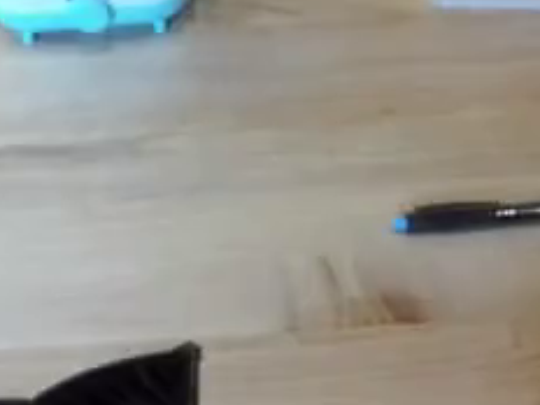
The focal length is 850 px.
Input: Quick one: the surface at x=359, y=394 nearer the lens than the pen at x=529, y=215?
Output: yes
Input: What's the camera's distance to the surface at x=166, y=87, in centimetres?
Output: 52.3 cm
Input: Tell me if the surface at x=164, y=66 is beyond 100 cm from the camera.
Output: no
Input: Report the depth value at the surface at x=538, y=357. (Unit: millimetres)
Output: 420 mm
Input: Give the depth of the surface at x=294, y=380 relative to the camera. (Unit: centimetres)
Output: 40.5 cm
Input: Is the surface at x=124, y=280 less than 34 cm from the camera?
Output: no
